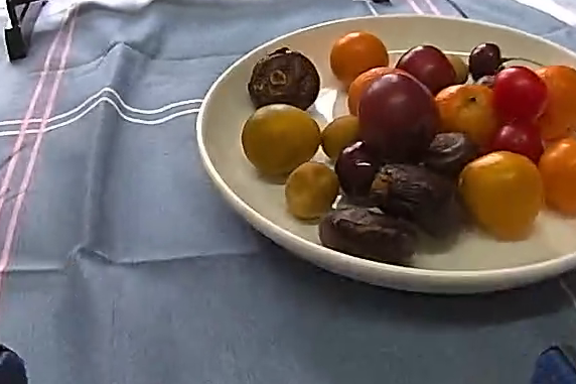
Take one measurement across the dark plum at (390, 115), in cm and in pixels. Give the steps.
Real size ≈ 3.9 cm
Edges: (356, 115), (437, 115)
Size in pixels = 437 - 356 = 81 px
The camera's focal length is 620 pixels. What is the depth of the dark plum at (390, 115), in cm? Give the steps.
Distance = focal length * real size / size in pixels = 620 * 3.9 / 81 = 29.9 cm
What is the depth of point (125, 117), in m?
0.400
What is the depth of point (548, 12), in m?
0.520
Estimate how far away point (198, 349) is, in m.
0.252
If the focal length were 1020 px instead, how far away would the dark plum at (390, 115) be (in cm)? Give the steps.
Distance = focal length * real size / size in pixels = 1020 * 3.9 / 81 = 49.1 cm
